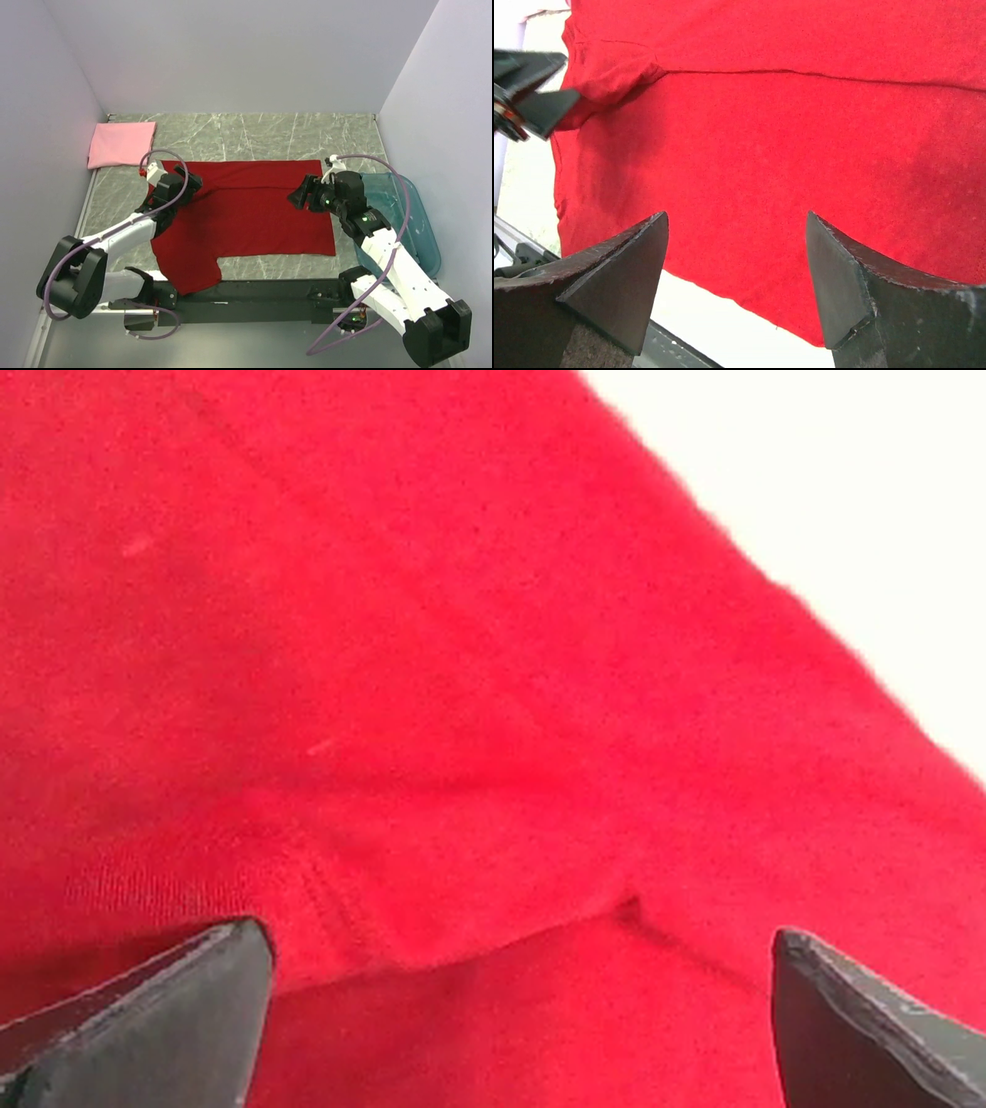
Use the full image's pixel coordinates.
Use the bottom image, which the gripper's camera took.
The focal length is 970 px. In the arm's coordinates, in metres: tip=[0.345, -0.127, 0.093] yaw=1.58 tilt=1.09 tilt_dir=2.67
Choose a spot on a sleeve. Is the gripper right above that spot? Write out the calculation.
Sleeve: pixel (485, 938)
Going straight down, the gripper lands at: (304, 921)
Offset right in the picture ≈ 0.046 m
Offset up in the picture ≈ -0.005 m
Picture right, in the arm's axes = (cos(yaw), sin(yaw)) = (cos(1.58), sin(1.58)) = (-0.009, 1.000)
Picture up, in the arm's axes = (-sin(yaw), cos(yaw)) = (-1.000, -0.009)
Move = offset right × picture right + offset up × picture up = 0.046 × (-0.009, 1.000) + (-0.005) × (-1.000, -0.009) = (0.005, 0.046) m
New position = tip + move = (0.345, -0.127) + (0.005, 0.046) = (0.350, -0.081) m
Length of the move = √(0.005² + 0.046²) = 0.046 m
Lined up (within 0.02 m)? 0.046 ≥ 0.02, so no
